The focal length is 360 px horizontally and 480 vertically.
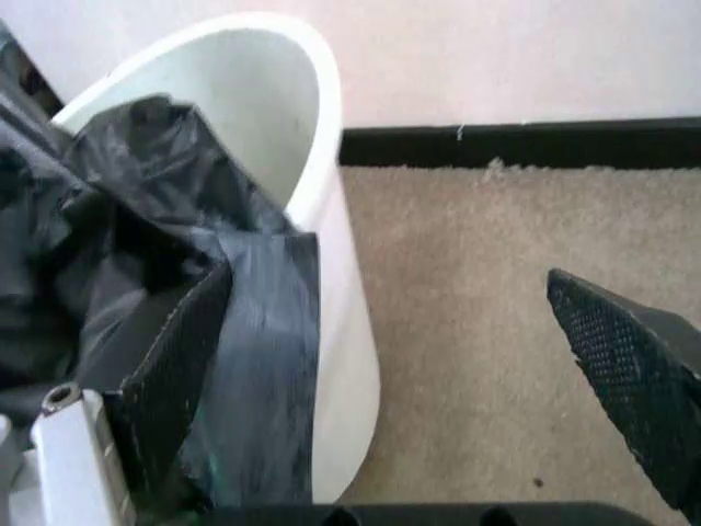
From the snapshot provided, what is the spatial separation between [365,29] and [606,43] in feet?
0.880

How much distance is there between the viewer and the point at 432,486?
1.108 feet

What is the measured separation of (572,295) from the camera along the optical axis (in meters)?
0.106

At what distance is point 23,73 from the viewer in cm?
72.6

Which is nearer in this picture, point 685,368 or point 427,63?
point 685,368

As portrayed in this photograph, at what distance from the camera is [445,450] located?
1.152ft

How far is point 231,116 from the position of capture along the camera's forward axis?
322mm

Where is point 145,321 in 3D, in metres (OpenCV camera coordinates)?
(-0.048, 0.010, 0.083)

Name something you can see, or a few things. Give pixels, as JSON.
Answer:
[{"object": "film", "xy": [259, 362]}]

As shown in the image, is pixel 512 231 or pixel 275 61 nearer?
pixel 275 61

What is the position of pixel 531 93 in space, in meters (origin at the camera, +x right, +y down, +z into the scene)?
(0.226, -0.158, 0.432)

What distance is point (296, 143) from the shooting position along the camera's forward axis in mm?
306

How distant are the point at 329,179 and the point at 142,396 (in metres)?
0.111

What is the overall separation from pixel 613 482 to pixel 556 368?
0.085 metres

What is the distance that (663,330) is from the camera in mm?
79

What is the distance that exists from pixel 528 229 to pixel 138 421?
18.24 inches

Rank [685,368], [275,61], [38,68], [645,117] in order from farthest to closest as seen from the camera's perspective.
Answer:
[38,68]
[645,117]
[275,61]
[685,368]

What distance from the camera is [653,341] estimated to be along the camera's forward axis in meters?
0.077
